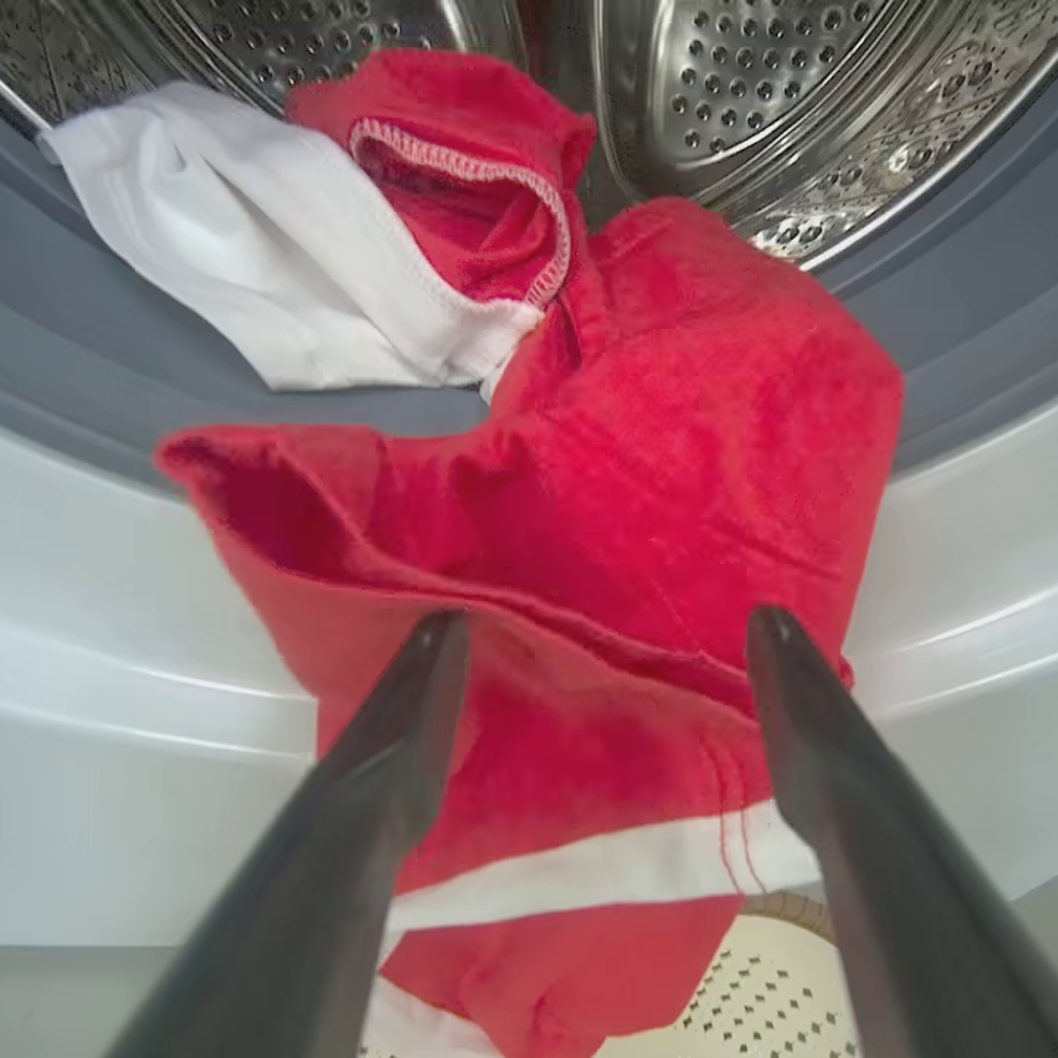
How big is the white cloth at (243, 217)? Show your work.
True span ≈ 11.2 cm
Edges: (108, 107), (450, 385)
Apparent span = √((450 - 108)² + (385 - 107)²) = 441 px
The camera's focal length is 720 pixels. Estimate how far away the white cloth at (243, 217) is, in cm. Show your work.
Depth = focal length · true span / apparent span = 720 · 11.2 / 441 = 18.3 cm
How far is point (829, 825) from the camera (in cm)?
7.4
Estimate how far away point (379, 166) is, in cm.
18.8
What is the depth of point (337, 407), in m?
0.192
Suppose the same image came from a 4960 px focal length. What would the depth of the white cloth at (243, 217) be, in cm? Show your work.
Depth = focal length · true span / apparent span = 4960 · 11.2 / 441 = 126.0 cm
